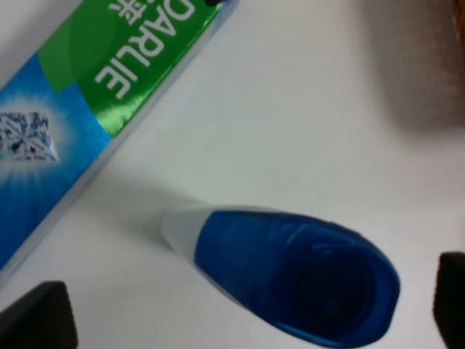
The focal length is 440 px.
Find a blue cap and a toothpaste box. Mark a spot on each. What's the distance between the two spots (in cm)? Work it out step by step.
Blue cap: pixel (298, 273), depth ≈ 11.2 cm
Toothpaste box: pixel (87, 101), depth ≈ 22.1 cm
Difference in the image plane ≈ 10.7 cm
Depth difference = 22.1 - 11.2 = 10.9 cm
Total distance = √(difference in the image plane² + depth difference²) = √(10.7² + 10.9²) = 15.3 cm
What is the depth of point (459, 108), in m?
0.325
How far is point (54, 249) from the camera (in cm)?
24.8
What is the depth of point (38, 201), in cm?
21.0
